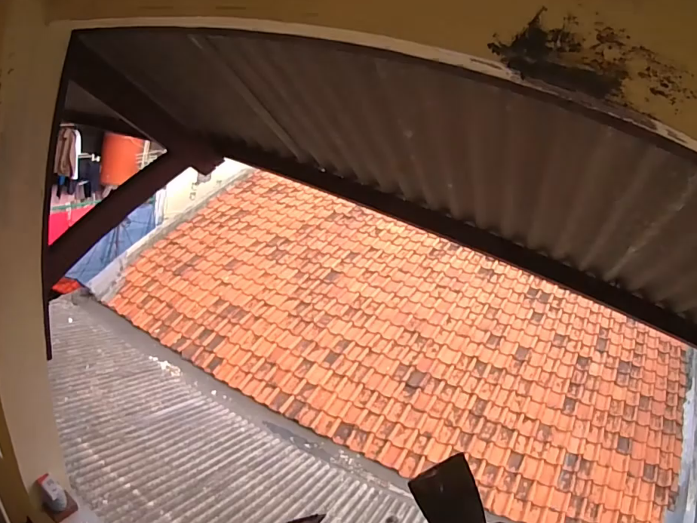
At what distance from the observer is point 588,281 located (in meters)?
1.197

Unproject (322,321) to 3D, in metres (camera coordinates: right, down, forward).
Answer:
(-0.267, 0.597, 4.714)

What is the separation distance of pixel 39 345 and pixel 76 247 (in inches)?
10.91

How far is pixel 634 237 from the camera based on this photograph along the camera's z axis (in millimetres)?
811

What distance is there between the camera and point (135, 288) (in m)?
4.926

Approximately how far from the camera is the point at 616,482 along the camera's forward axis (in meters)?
3.279

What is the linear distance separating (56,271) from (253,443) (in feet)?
8.664

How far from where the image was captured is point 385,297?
4957 mm

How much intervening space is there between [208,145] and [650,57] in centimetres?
131.8

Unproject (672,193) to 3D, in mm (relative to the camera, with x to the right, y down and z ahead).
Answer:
(495, -123, 596)

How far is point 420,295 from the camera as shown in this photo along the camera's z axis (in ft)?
16.656

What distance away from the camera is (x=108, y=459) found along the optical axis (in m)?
2.502

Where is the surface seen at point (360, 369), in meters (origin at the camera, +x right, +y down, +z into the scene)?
(0.102, 0.983, 4.214)

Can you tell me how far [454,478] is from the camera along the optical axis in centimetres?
35.4

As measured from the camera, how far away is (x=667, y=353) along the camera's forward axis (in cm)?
442.4

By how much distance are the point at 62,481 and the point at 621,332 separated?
5.333m
